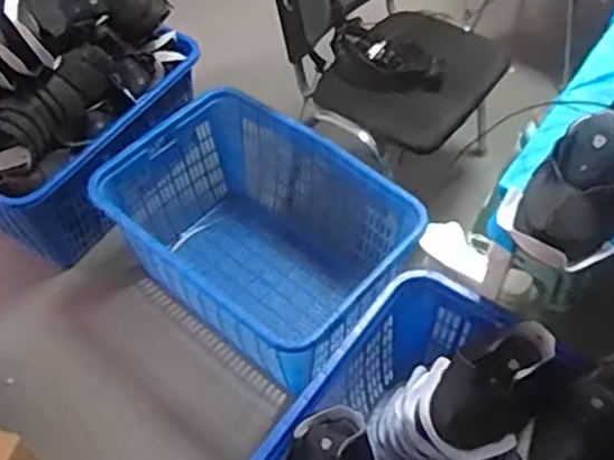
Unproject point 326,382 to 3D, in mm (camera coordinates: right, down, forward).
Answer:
(39, 310, 1438)

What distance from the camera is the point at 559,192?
1143 millimetres

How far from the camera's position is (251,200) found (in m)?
2.192

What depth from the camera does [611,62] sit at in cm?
145.2

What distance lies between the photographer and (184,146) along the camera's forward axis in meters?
2.053

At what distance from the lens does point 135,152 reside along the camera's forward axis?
1.888 m

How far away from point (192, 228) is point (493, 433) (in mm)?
1151

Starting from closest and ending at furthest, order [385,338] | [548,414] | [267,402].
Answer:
[548,414] → [385,338] → [267,402]

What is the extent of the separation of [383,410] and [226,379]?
0.457 metres

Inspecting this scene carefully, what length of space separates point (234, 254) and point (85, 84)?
25.96 inches

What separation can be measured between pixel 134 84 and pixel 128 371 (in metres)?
0.827

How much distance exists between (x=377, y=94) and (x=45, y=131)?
87.0 cm

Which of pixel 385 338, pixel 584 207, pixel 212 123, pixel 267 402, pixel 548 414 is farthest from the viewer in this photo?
pixel 212 123

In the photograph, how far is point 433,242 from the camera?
67.43 inches

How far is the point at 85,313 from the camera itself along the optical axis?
2136 millimetres

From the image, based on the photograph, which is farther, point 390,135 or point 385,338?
point 390,135

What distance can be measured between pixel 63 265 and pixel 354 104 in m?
1.001

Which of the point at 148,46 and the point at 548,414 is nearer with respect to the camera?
the point at 548,414

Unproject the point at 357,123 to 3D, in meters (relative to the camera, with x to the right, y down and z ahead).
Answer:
(0.136, -0.286, 1.903)

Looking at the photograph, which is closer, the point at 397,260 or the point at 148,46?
the point at 397,260

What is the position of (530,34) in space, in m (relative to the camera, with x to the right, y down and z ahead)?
(0.800, -0.701, 2.527)

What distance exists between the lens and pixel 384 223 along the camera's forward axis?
1.879 metres

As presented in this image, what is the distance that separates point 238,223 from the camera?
2.199 meters
